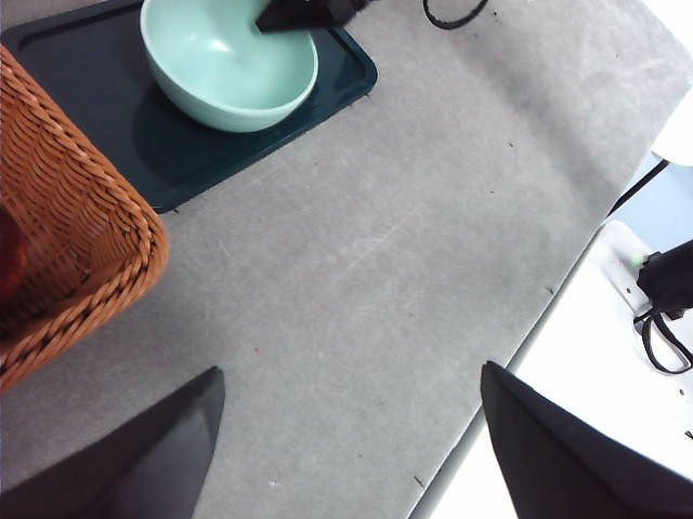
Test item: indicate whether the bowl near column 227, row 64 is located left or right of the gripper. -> Left, judging by the image.
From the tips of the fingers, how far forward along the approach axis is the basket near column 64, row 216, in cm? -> About 16.9 cm.
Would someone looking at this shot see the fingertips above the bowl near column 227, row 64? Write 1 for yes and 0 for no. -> 0.
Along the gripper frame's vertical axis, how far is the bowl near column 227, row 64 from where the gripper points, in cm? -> It's 8.0 cm up in the gripper's frame.
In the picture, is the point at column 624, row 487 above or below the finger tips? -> The point at column 624, row 487 appears below the finger tips in the picture.
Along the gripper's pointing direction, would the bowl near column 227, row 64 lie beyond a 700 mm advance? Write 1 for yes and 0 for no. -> 0
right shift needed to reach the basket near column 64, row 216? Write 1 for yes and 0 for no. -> 0
